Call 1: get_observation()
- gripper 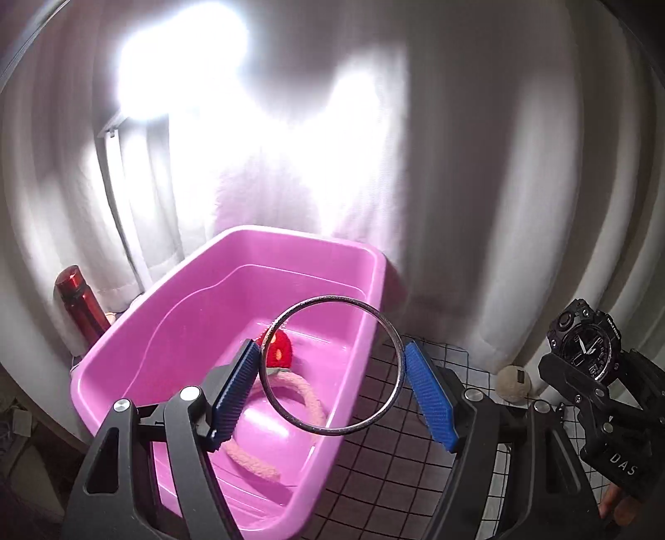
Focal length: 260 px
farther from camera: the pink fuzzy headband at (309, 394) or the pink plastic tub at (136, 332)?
the pink fuzzy headband
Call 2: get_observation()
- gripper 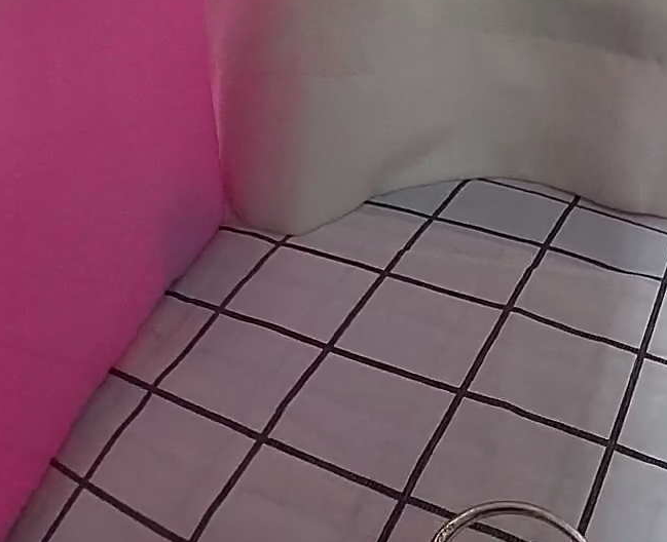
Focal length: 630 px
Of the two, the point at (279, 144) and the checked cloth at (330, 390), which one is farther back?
the point at (279, 144)
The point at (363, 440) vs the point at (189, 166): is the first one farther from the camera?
no
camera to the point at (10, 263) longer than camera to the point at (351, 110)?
no
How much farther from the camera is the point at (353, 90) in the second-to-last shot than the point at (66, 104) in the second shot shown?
7.5 cm
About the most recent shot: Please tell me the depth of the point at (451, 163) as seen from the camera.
about 26.8 cm
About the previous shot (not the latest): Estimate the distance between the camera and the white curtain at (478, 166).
about 27.1 cm
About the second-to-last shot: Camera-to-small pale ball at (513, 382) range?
about 32.0 cm
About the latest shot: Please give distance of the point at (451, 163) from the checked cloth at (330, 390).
about 12.4 cm
